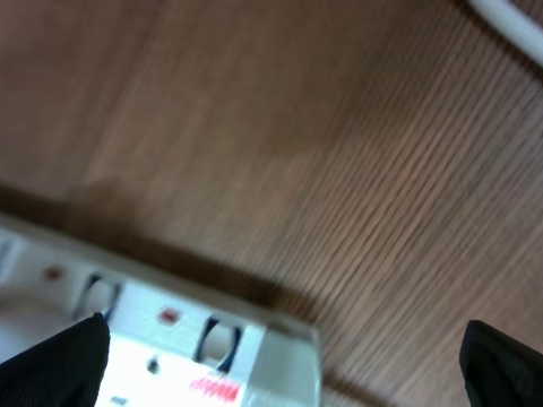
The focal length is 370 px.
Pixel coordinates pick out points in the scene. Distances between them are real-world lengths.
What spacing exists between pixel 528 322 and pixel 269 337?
0.355 feet

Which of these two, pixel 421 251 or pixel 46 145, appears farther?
pixel 46 145

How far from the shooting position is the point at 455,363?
0.514 feet

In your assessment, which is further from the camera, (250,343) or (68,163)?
(68,163)

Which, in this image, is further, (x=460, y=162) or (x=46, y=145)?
(x=46, y=145)

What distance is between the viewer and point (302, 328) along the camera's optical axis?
6.30 inches

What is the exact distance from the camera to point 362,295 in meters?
0.159

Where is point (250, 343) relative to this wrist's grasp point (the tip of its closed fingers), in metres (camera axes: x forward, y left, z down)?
(0.055, 0.012, 0.022)

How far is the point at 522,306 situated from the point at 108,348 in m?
0.155

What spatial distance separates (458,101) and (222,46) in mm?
97

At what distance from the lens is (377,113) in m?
0.145

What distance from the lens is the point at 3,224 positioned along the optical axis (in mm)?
172

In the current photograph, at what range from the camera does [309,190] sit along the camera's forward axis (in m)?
0.155

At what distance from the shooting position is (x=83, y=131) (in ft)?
0.556

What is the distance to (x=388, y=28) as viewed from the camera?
139 millimetres

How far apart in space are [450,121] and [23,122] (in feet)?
0.620

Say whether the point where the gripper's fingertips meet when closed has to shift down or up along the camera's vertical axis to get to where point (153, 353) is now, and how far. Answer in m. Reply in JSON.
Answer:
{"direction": "down", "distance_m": 0.027}

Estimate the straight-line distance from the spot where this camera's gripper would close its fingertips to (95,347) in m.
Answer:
0.046

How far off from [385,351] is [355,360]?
14mm

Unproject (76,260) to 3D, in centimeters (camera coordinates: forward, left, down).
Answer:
(16.1, 8.4, 2.5)

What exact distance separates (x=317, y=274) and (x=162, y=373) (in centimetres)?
7.7

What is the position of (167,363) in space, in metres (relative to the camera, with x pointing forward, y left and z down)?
(0.152, 0.042, 0.066)

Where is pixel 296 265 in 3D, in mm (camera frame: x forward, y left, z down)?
(162, -11, 27)

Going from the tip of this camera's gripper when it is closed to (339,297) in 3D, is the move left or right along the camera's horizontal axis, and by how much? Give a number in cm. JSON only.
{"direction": "right", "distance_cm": 2.7}

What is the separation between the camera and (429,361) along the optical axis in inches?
6.24
